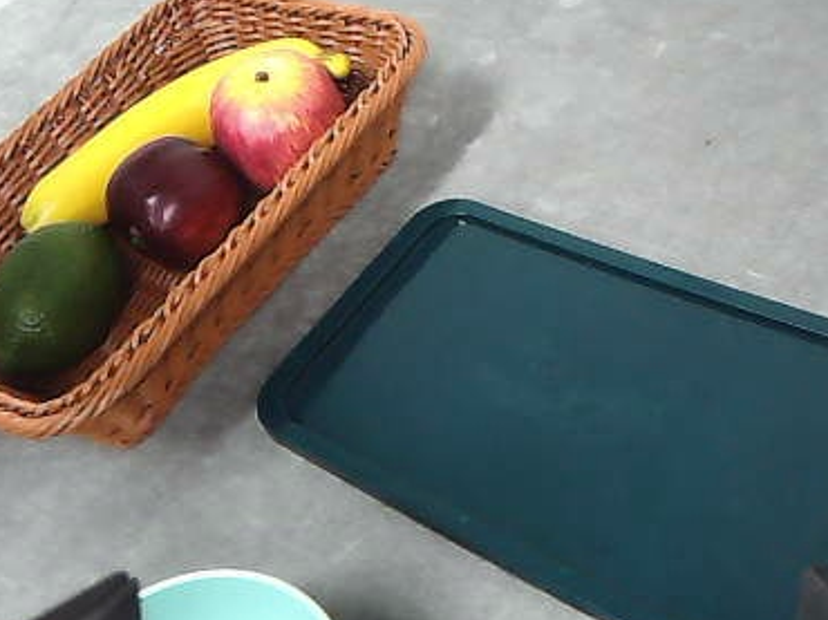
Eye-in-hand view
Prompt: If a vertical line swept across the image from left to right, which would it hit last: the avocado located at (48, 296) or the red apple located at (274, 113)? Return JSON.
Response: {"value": "the red apple"}

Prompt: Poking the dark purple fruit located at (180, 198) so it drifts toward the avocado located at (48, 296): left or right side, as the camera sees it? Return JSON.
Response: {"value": "right"}

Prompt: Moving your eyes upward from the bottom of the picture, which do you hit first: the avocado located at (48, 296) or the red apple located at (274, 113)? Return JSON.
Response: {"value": "the avocado"}

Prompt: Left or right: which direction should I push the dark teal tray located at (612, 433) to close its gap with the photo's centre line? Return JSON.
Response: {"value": "left"}

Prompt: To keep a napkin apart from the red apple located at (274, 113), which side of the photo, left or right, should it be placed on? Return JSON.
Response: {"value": "right"}

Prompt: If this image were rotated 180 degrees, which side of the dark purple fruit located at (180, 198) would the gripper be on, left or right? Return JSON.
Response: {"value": "left"}

